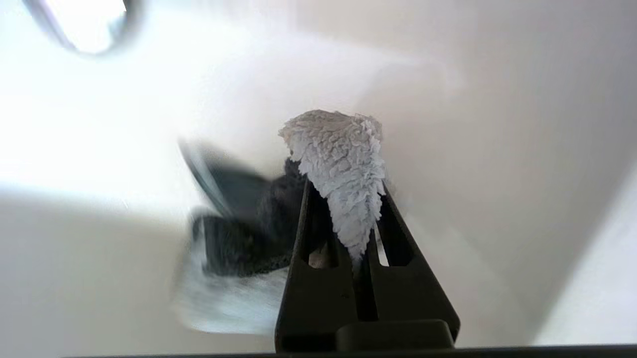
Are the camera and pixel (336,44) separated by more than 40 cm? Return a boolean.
false

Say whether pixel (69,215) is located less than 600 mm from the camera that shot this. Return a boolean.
true

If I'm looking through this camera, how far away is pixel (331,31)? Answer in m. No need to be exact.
It's 0.19 m away.

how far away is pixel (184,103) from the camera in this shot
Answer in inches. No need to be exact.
That's 8 in.

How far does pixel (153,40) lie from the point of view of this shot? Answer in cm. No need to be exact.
Estimated at 21 cm.

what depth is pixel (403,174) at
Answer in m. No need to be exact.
Estimated at 0.19 m.

